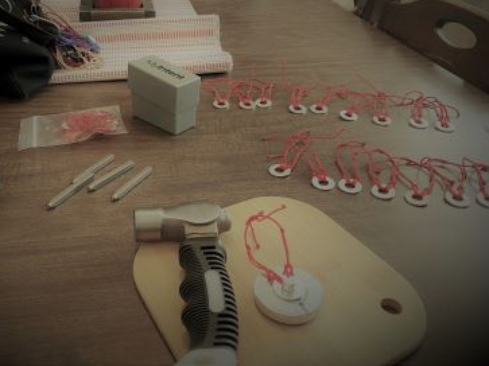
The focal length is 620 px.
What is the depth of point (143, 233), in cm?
65.2
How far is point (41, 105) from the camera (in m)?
0.90
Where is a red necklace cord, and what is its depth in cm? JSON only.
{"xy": [257, 245], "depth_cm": 66.6}
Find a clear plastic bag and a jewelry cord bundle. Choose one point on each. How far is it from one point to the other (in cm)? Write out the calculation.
Clear plastic bag: pixel (69, 127), depth ≈ 83.2 cm
Jewelry cord bundle: pixel (68, 41), depth ≈ 99.6 cm
Gap in the image plane ≈ 14.3 cm
Depth gap = 99.6 - 83.2 = 16.4 cm
Distance = √(gap in the image plane² + depth gap²) = √(14.3² + 16.4²) = 21.8 cm
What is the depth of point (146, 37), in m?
1.05
